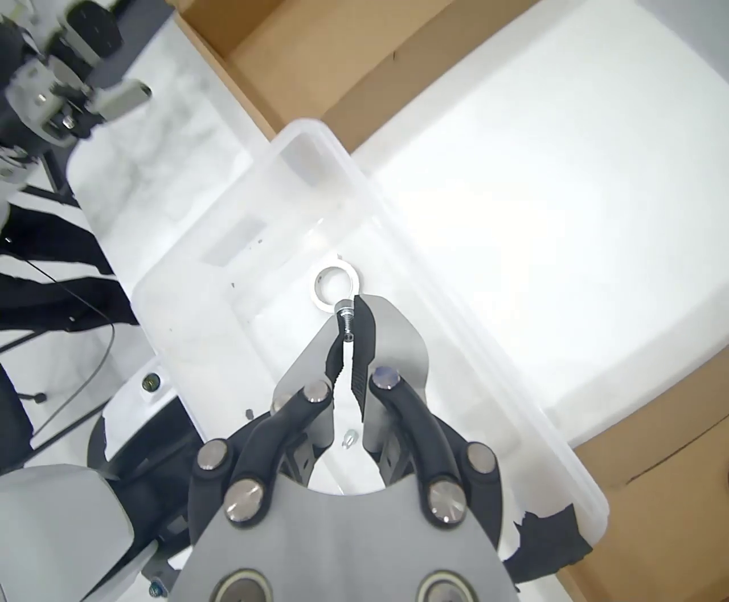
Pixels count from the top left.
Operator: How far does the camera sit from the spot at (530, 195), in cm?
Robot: 23 cm
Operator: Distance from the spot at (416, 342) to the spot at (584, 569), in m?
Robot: 0.29 m
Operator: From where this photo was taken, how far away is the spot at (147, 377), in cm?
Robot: 61 cm
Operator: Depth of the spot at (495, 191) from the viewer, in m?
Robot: 0.24 m
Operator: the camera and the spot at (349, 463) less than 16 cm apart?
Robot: no
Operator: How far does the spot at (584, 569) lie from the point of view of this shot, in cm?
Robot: 21 cm
